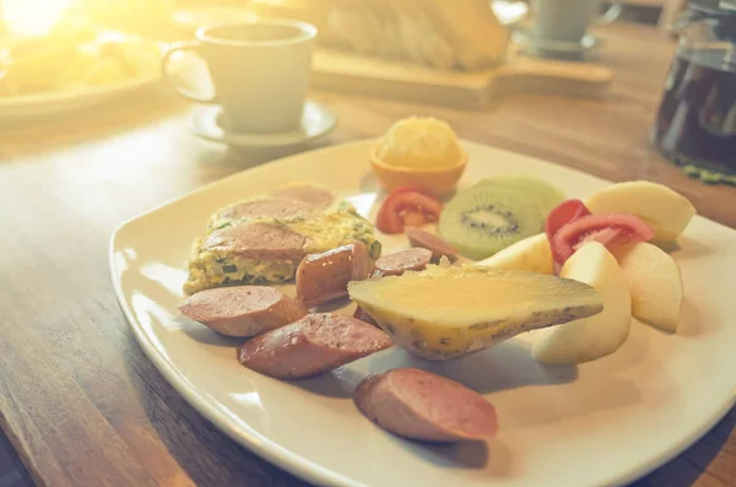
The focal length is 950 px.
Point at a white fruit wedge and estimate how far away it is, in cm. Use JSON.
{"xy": [593, 326], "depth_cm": 42.5}
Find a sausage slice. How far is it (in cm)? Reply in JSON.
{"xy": [312, 346], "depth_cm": 40.0}
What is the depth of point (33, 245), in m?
0.541
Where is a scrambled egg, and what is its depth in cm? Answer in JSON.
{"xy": [277, 271], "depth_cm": 48.3}
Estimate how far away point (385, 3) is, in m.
0.833
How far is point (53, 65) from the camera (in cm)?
74.6
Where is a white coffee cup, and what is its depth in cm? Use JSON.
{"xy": [254, 71], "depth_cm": 65.4}
